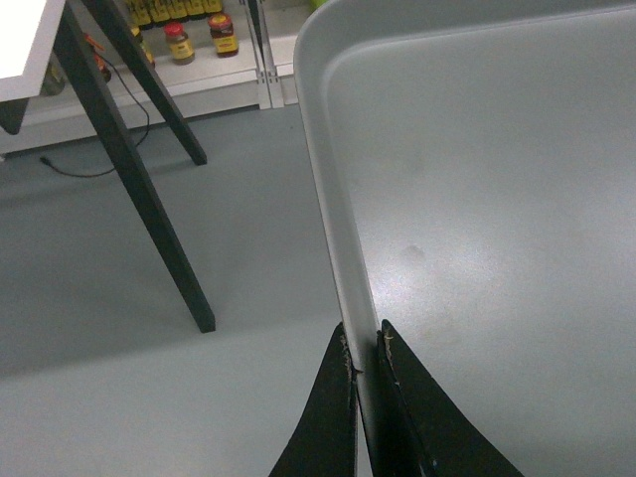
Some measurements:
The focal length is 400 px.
[request] Could you estimate how far the surface at <551, 308> is from the camera, in centimetres? No need to be exact. Digits only.
[reply] 10
[request] Is the surface at <176, 254> located more distant from the camera compared to the surface at <204, 45>? Answer yes or no.
[reply] no
[request] Looking at this photo, what's the depth of the surface at <570, 358>, in centimetres? No need to be exact. Digits only.
[reply] 10
[request] how far away is the surface at <368, 216> from the camera in this shot
Report lengths in centimetres. No need to be exact. Digits only.
[reply] 12
[request] Length of the straight line joining the surface at <176, 254> and the surface at <204, 45>, in centimetres? No need to be exact. Digits only.
[reply] 86
[request] Estimate the real-world distance between the surface at <551, 308> and the surface at <368, 216>. Report lengths in centimetres. No need to be exact. Digits only.
[reply] 5
[request] I need to know if the surface at <388, 87> is closer than 8.4 centimetres to the camera. Answer yes or no.
[reply] no
